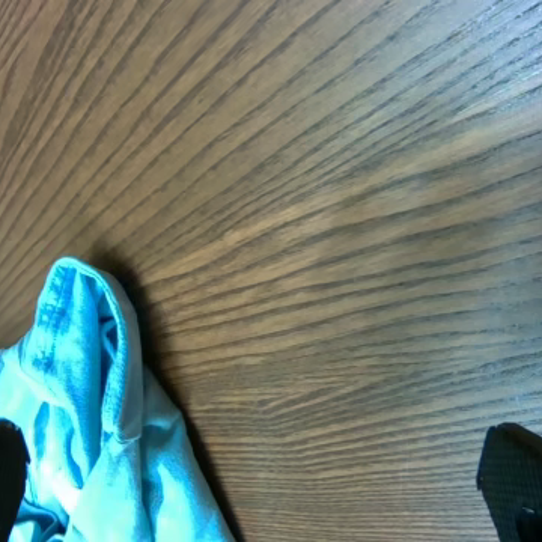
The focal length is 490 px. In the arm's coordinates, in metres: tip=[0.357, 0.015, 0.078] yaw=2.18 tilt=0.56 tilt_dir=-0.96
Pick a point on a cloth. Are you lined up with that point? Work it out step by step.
Cloth: at (118, 488)
Spot straight below the gripper: (394, 281)
Offset right in the image ≈ -0.105 m
Offset up in the image ≈ -0.121 m
Image right, in the arm's axes = (cos(yaw), sin(yaw)) = (cos(2.18), sin(2.18)) = (-0.572, 0.820)
Image up, in the arm's axes = (-sin(yaw), cos(yaw)) = (-0.820, -0.572)
Move = offset right × image right + offset up × image up = -0.105 × (-0.572, 0.820) + (-0.121) × (-0.820, -0.572) = (0.159, -0.017) m
Target = tip + move = (0.357, 0.015) + (0.159, -0.017) = (0.516, -0.002) m
Length of the move = √(0.159² + (-0.017)²) = 0.160 m
Lined up (within 0.02 m)? 0.160 ≥ 0.02, so no
